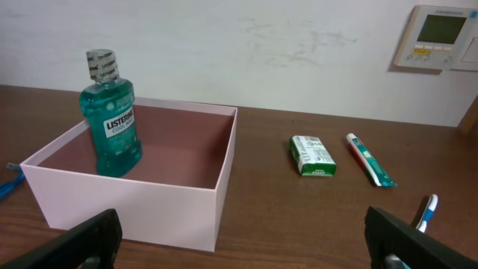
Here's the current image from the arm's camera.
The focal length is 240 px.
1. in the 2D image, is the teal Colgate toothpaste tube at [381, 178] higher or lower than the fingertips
higher
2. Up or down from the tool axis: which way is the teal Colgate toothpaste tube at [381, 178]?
down
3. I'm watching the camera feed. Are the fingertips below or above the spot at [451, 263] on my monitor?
above
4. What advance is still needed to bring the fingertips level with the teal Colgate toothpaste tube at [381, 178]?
around 25.3cm
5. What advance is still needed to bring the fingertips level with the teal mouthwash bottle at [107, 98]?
around 21.2cm
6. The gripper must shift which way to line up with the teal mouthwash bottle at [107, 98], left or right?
left
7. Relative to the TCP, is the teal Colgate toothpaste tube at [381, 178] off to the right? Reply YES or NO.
YES
